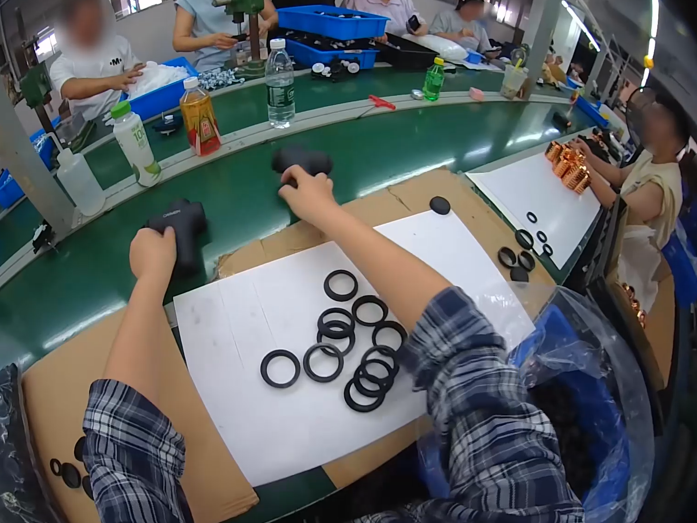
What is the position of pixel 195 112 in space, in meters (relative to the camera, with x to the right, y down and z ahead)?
(-0.298, -0.307, 0.454)

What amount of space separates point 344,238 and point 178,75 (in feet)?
2.927

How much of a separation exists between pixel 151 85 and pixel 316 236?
2.534 feet

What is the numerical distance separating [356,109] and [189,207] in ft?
1.738

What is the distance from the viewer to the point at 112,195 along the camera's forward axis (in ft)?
1.494

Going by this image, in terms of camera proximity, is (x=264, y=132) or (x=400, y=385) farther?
(x=264, y=132)

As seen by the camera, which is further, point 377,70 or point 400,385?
point 377,70

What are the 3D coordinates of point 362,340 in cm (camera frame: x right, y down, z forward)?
(1.9, 10.3, 36.3)

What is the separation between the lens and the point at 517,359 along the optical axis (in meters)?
0.375

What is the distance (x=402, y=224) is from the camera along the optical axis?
1.619ft

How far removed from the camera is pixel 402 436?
29.9cm

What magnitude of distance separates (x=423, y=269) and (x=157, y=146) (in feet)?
2.462

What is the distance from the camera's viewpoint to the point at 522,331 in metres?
0.396

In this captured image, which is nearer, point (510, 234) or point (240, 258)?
point (240, 258)

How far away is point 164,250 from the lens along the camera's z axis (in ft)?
1.083

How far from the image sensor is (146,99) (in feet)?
1.930

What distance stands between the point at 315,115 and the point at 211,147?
0.913 feet

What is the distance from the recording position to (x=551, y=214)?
0.594 meters

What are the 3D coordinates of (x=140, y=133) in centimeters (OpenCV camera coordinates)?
(-38.1, -24.8, 38.4)

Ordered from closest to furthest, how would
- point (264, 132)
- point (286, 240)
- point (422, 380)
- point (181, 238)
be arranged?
point (422, 380) < point (181, 238) < point (286, 240) < point (264, 132)

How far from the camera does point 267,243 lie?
1.437ft

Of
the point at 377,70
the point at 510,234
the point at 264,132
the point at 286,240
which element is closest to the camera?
the point at 286,240

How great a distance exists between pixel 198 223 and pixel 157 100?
1.971 feet
